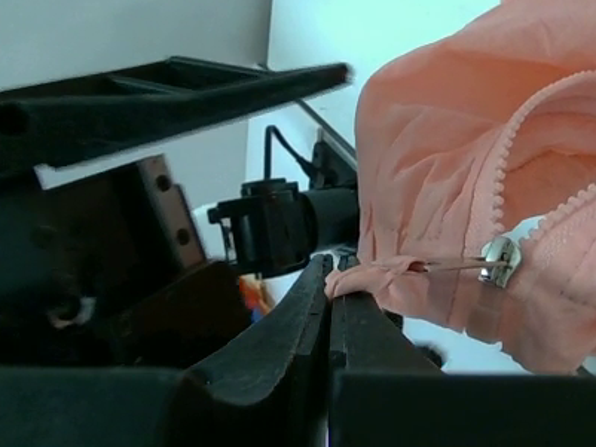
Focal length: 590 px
Straight-line distance, point 274,361 to the silver zipper slider located at 501,262, in cm?
roughly 9.3 cm

Which one is farther, camera-wise: the silver zipper slider located at 501,262 or point 274,361?
the silver zipper slider located at 501,262

Guess how far point 326,355 is from the lens. Use cm.
roughly 8.9 cm

Please estimate how far point 342,299 lies from point 125,5. Use cm.
roughly 66.4 cm

